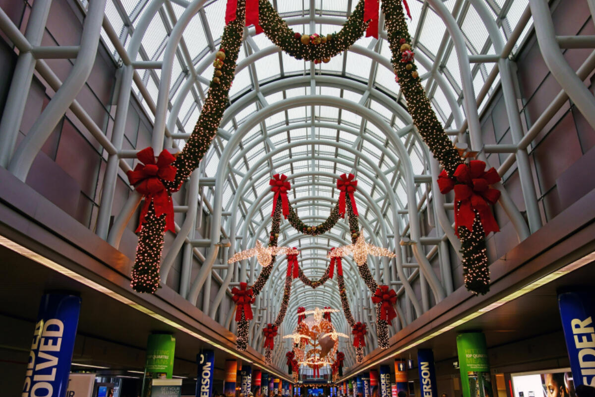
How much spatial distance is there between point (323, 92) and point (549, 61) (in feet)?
69.4

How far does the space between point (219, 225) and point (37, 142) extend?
12.2 meters

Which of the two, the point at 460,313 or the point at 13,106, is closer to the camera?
the point at 13,106

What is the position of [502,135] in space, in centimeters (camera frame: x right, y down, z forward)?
(659, -202, 1414)

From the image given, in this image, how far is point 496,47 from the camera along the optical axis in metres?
12.4

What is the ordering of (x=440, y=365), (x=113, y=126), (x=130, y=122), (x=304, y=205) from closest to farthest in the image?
(x=113, y=126) < (x=130, y=122) < (x=440, y=365) < (x=304, y=205)

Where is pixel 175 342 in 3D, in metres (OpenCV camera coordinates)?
(-5.54, 6.53, 20.04)

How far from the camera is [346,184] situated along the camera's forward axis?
20.1 m

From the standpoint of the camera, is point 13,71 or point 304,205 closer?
point 13,71

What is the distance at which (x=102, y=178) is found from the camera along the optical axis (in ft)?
42.7

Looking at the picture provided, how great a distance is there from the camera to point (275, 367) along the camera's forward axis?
50785mm

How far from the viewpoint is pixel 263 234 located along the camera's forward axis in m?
44.1

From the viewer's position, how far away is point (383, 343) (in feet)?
76.3

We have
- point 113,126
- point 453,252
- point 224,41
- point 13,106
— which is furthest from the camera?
point 453,252

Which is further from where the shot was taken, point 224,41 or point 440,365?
point 440,365

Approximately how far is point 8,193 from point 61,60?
6012 millimetres

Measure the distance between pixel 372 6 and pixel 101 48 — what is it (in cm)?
797

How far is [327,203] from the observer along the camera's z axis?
137 ft

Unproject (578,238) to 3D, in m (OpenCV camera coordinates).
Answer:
(4.43, 0.63, 6.90)

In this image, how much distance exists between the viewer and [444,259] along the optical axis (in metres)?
19.3

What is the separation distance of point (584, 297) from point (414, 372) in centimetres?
2866

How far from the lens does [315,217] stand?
3949cm

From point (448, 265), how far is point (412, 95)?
37.7 ft
